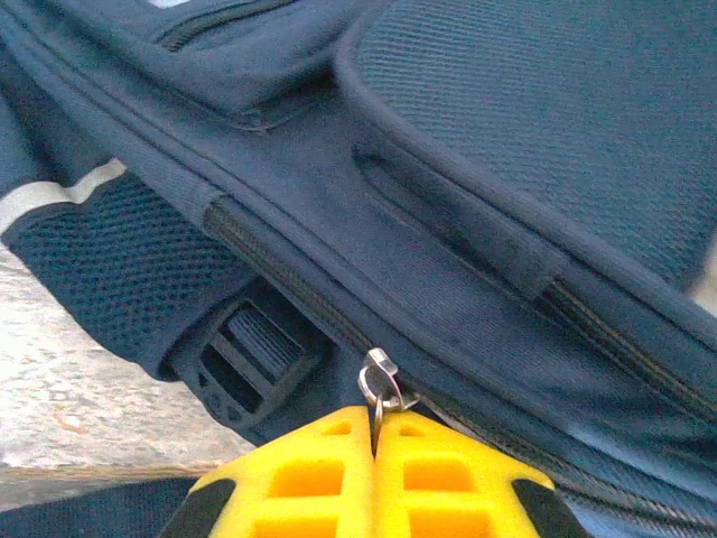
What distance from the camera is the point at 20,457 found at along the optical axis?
16.1 centimetres

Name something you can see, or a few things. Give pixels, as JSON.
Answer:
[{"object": "black strap buckle", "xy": [248, 353]}, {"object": "backpack", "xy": [471, 202]}]

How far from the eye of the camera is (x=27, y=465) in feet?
0.527

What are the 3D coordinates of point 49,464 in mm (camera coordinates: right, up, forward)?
(-114, -73, 161)

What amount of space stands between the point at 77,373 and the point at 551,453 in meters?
0.174

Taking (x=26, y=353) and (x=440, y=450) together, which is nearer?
(x=440, y=450)

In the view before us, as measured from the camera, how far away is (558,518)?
0.054 meters

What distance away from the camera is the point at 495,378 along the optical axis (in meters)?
0.089

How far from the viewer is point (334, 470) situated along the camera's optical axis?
7.0 centimetres

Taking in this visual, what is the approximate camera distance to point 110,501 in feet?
0.525

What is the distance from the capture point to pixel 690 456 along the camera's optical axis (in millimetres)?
85

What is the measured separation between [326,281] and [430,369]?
0.097 ft

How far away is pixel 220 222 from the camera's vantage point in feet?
0.338

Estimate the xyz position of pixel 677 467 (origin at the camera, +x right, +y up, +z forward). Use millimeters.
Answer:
(63, -39, 85)

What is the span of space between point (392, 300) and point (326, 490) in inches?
1.54

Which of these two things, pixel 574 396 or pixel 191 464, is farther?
pixel 191 464

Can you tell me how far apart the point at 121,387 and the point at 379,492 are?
0.150 meters

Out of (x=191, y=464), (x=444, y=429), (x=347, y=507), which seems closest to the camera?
(x=347, y=507)
